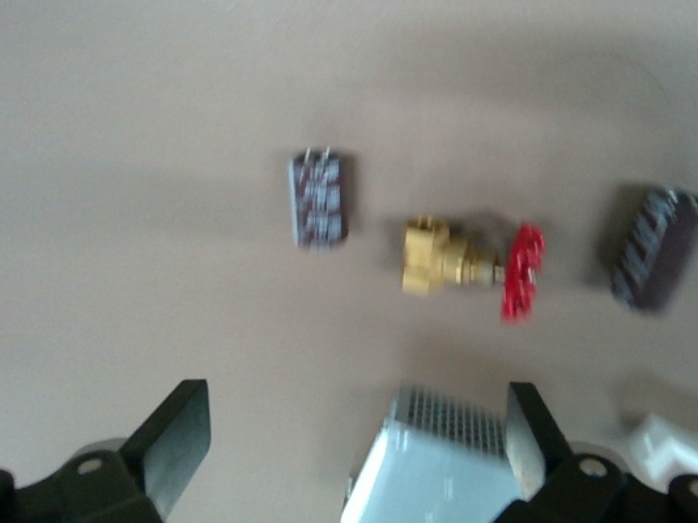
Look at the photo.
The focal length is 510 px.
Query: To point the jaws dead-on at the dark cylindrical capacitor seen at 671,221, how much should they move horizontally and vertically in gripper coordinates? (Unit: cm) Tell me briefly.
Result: Go 14.7 cm right and 5.3 cm up.
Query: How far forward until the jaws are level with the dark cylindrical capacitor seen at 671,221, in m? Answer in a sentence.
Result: The gripper's remaining advance to be level with the dark cylindrical capacitor seen at 671,221 is 0.086 m.
